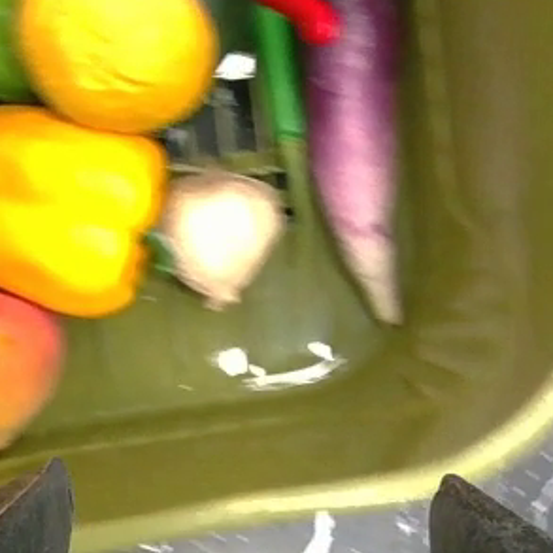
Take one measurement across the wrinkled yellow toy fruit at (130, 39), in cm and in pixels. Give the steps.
True size ≈ 6.1 cm
Edges: (18, 30), (217, 46)
Size in the image = √((217 − 18)² + (46 − 30)²) = 200 px
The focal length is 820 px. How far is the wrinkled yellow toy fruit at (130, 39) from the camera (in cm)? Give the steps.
Distance from the camera = focal length × true size / size in the image = 820 × 6.1 / 200 = 25.0 cm
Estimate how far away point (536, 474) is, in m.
0.399
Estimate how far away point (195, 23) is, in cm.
25.1
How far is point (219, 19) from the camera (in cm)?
29.5
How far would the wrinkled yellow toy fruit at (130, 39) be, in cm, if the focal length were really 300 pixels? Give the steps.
Distance from the camera = focal length × true size / size in the image = 300 × 6.1 / 200 = 9.2 cm
